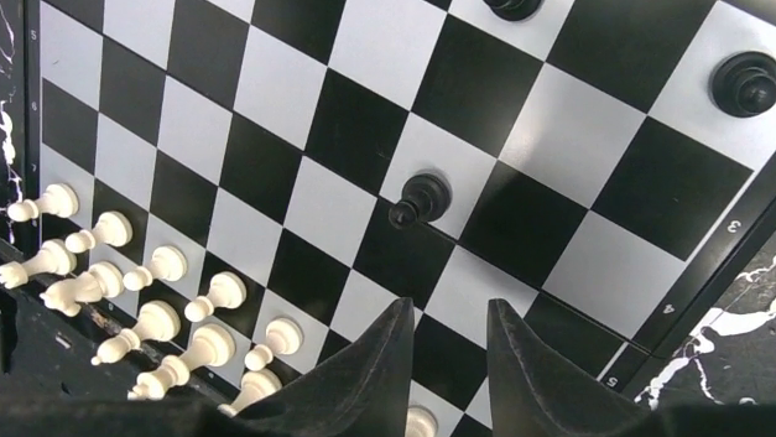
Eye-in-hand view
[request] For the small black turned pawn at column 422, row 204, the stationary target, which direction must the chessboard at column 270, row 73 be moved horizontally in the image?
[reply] Right
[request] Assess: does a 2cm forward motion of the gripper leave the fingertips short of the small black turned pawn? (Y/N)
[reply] Y
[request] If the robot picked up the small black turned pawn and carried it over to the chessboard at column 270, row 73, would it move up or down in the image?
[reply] Up
